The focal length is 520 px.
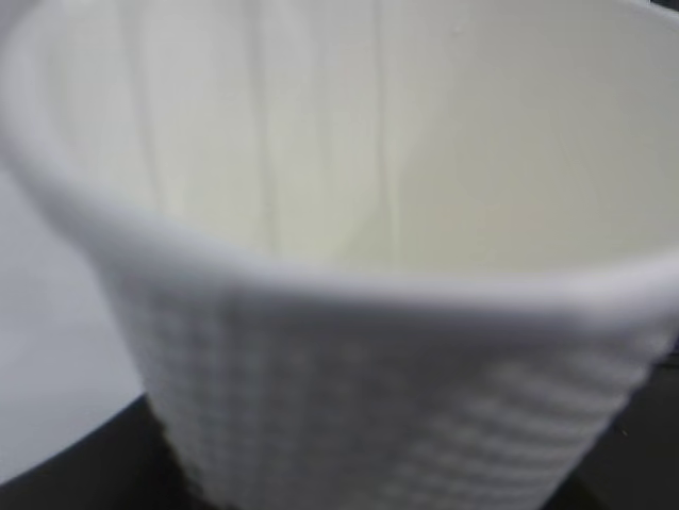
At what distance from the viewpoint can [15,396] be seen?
0.401 meters

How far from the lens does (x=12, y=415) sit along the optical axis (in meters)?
0.386

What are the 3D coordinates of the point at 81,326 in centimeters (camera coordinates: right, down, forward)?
(-22.6, 6.2, 46.5)

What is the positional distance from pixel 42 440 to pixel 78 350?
87mm

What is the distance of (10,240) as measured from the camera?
57.6cm

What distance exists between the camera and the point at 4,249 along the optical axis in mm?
560

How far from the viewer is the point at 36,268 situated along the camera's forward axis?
0.533 metres

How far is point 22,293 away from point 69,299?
48mm

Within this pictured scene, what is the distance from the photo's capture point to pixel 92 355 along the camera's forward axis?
43.7 centimetres

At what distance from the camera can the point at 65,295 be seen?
1.637ft

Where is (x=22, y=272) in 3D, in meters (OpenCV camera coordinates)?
(-0.316, 0.017, 0.529)

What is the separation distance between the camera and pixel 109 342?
450 millimetres

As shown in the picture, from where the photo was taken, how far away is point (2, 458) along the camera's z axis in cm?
35.8

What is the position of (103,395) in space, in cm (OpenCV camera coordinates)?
(-17.8, 10.6, 40.3)
